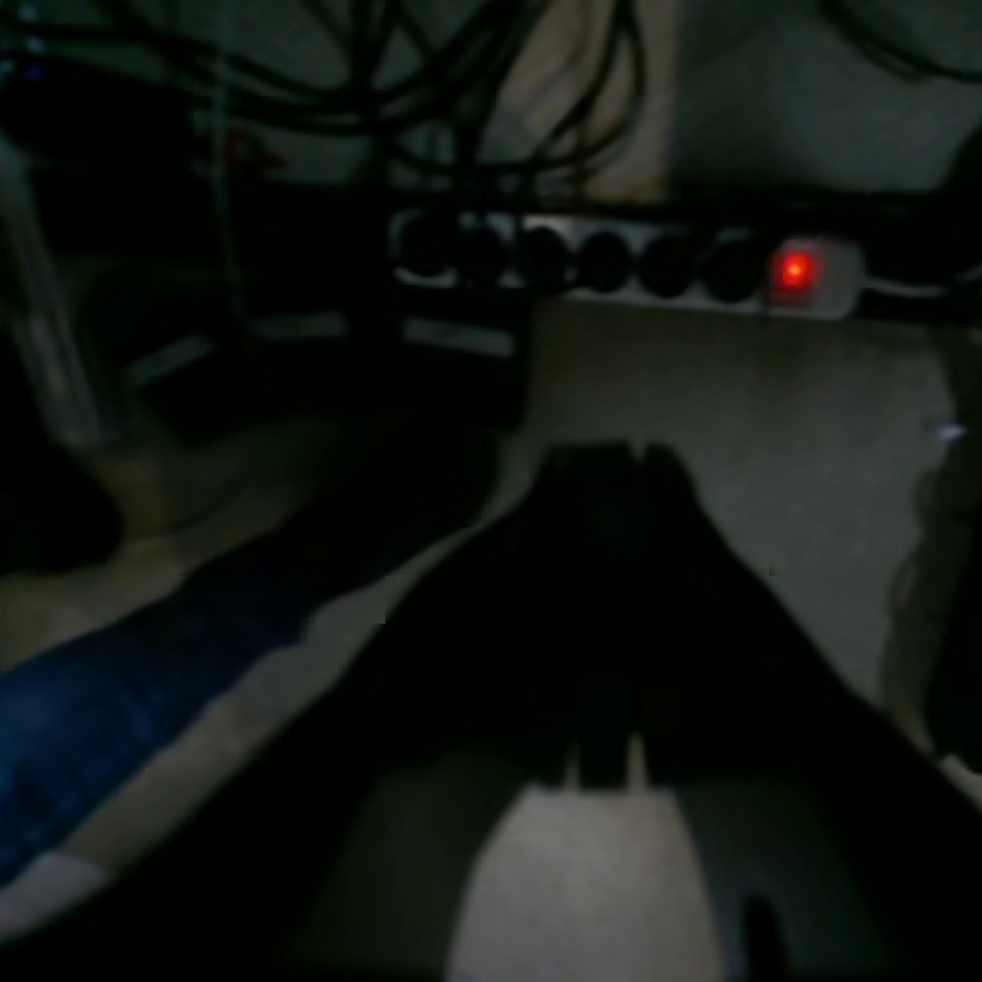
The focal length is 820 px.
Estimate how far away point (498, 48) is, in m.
0.532
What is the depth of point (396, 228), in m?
0.528
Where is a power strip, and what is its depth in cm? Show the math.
Pixel: (607, 260)
Endpoints: (391, 243), (862, 281)
Size in the image = sqrt((862 - 391)^2 + (281 - 243)^2) = 473 px
Physical size ≈ 29.7 cm
Distance = focal length * physical size / size in the image = 820 * 29.7 / 473 = 51.5 cm
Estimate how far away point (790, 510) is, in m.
0.620
